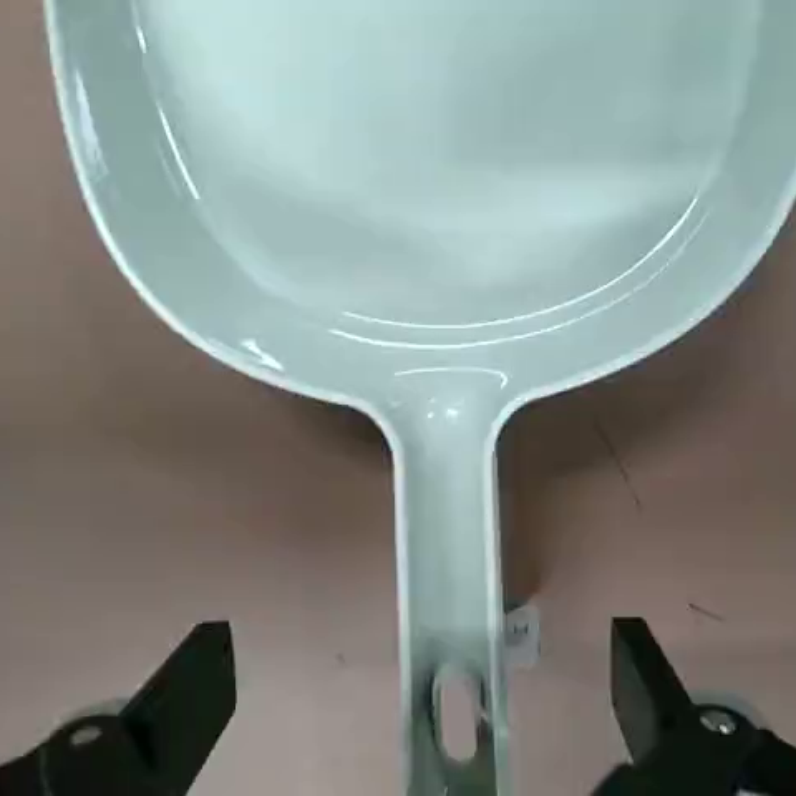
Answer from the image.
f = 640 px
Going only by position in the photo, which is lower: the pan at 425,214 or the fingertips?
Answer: The fingertips
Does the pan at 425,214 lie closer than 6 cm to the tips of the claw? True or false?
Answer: False
